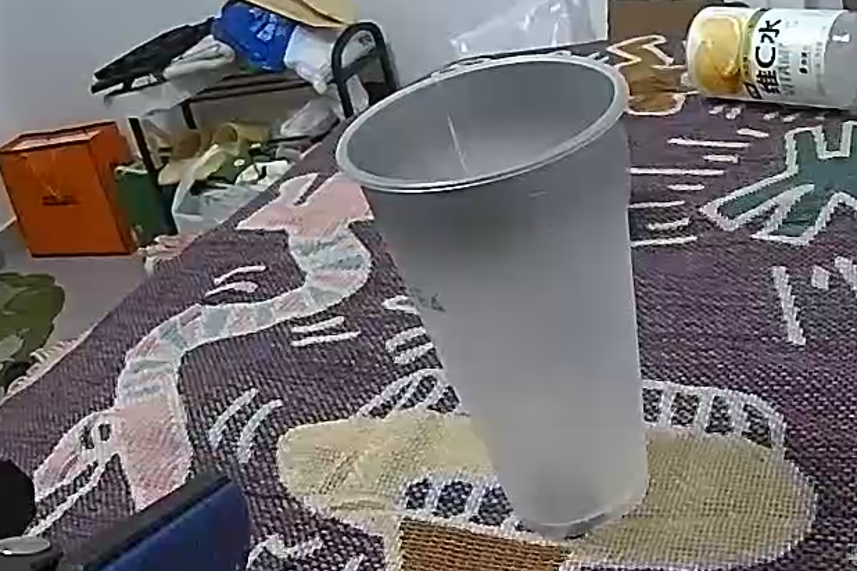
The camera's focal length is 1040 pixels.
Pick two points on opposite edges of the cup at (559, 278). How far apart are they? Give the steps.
Real size ≈ 13.2 cm
Endpoints: (454, 69), (644, 445)
Size in pixels = sqrt((644 - 454)^2 + (445 - 69)^2) = 421 px
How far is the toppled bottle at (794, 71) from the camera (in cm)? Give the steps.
Real size ≈ 5.9 cm
Endpoints: (792, 106), (798, 8)
Size in pixels = sqrt((798 - 792)^2 + (106 - 8)^2) = 98 px
Depth = focal length * real size / size in pixels = 1040 * 5.9 / 98 = 62.6 cm
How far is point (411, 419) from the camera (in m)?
0.407
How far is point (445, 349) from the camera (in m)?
0.297
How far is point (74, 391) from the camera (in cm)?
47.3
